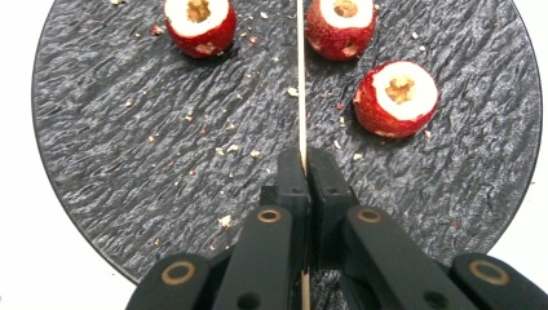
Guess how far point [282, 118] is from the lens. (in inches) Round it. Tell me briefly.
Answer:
The distance from the camera to point [282, 118] is 5 inches.
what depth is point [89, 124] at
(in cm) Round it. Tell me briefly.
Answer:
The z-distance from the camera to point [89, 124] is 11 centimetres.
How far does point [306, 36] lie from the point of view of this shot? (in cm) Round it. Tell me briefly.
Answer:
Point [306, 36] has a depth from the camera of 13 centimetres.
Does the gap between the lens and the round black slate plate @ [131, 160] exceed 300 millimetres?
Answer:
no
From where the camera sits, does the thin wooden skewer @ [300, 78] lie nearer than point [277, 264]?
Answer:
no
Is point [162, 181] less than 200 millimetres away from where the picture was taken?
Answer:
yes
